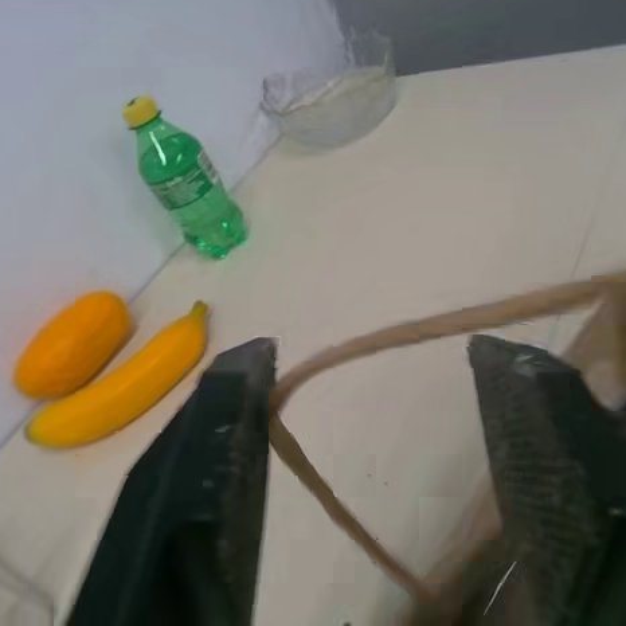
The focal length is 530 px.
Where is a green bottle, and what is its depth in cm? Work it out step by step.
Pixel: (176, 168)
Edge pixels: (129, 102), (232, 248)
Size in pixels = sqrt((232 - 129)^2 + (248 - 102)^2) = 179 px
True size: about 16.0 cm
Distance = focal length * true size / size in pixels = 530 * 16.0 / 179 = 47.4 cm
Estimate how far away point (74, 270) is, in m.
0.49
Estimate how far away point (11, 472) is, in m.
0.43
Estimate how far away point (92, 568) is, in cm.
6.3
